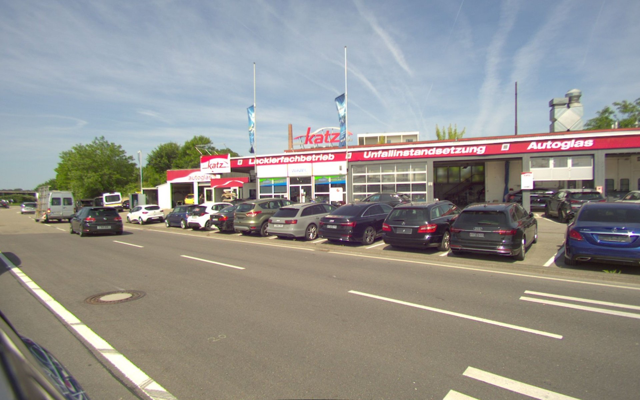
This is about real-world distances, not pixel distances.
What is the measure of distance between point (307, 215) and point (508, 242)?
731 cm

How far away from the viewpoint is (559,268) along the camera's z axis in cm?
700

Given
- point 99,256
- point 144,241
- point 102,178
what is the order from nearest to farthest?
point 99,256, point 144,241, point 102,178

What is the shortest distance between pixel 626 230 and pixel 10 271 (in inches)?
510

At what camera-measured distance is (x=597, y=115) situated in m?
34.8

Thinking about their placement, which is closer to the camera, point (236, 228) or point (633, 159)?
point (236, 228)

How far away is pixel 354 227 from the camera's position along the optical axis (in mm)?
11398

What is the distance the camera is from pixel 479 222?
8478 mm

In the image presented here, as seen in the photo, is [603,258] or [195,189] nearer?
[603,258]

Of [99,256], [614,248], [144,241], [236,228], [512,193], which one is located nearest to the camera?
[614,248]

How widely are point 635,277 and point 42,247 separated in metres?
16.4

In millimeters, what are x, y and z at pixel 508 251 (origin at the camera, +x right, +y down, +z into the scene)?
(4707, 1246, 8079)

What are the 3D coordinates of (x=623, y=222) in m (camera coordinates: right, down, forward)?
(6.26, 0.47, 6.76)

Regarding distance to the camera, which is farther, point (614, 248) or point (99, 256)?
point (99, 256)

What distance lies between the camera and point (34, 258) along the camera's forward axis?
9210mm

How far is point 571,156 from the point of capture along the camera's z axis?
65.8 feet

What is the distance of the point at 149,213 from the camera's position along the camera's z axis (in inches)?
981

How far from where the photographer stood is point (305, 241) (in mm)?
12326

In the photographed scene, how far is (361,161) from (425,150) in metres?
4.42

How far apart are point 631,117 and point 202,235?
43.8 m

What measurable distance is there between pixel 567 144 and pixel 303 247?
18.3 m

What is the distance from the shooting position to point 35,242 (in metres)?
13.4

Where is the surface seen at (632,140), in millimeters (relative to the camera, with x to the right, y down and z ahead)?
(18019, -3212, 18850)
